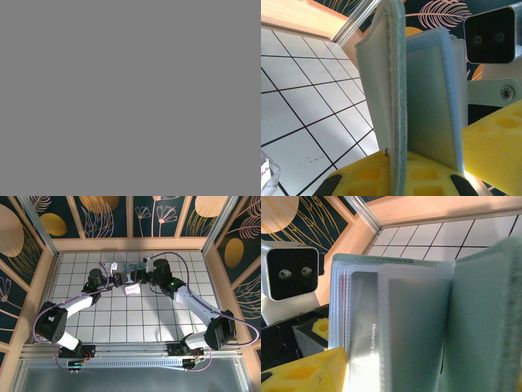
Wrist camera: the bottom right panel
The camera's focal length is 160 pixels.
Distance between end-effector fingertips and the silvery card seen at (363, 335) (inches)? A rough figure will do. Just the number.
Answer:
1
